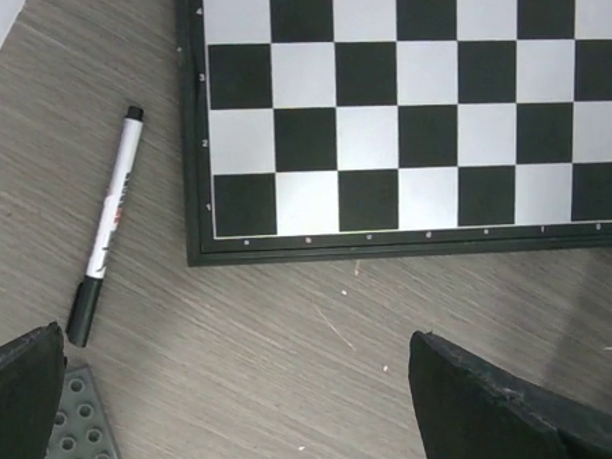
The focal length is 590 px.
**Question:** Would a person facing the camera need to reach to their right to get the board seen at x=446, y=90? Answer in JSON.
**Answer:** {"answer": "no"}

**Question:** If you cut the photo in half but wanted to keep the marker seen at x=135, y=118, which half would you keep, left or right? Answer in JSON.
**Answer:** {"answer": "left"}

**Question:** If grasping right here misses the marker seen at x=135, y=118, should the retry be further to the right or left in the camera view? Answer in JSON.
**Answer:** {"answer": "left"}

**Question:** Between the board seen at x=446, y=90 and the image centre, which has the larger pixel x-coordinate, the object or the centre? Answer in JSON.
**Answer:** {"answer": "the object"}

